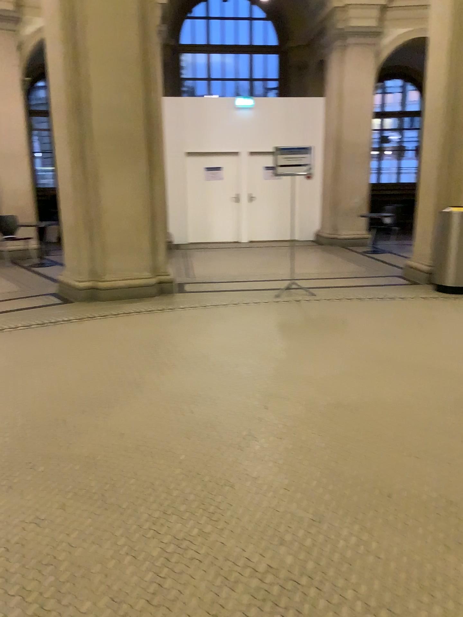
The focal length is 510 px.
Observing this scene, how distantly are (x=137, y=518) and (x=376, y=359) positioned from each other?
2399 mm

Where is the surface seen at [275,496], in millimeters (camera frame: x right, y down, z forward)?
(196, 859, 2258)

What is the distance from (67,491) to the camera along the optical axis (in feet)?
7.52

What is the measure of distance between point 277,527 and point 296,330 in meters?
2.70

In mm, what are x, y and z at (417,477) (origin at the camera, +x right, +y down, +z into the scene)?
(867, 816, 2379)

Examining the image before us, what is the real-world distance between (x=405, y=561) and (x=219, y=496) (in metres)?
0.80

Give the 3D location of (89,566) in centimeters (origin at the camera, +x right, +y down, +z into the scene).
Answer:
(-51, 96, 185)

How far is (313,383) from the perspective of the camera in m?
3.49

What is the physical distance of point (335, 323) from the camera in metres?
4.85

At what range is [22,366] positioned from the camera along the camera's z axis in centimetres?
386

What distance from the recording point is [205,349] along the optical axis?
421 cm

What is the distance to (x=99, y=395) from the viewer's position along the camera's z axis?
333cm

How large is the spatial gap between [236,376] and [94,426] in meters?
1.12

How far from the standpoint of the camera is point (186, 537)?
6.57 feet

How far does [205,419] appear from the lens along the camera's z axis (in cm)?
298

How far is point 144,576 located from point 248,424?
1214 mm

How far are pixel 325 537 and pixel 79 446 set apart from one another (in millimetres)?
1363

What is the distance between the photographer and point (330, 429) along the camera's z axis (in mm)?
2855
